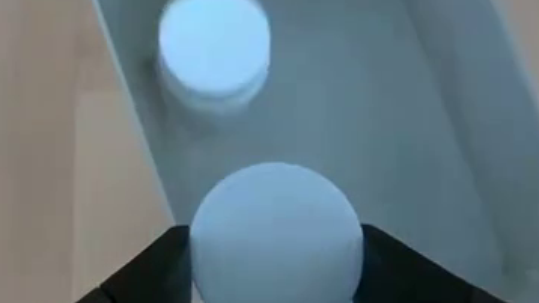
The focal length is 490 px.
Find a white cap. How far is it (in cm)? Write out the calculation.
Pixel: (276, 228)
Endpoints: (191, 251), (362, 251)
Span in the image = 362 - 191 = 171 px
True span ~ 3.3 cm
Distance from the camera = focal length * true span / span in the image = 490 * 3.3 / 171 = 9.5 cm
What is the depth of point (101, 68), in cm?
22.6
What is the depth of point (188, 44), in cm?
15.0
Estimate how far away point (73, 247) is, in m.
0.220
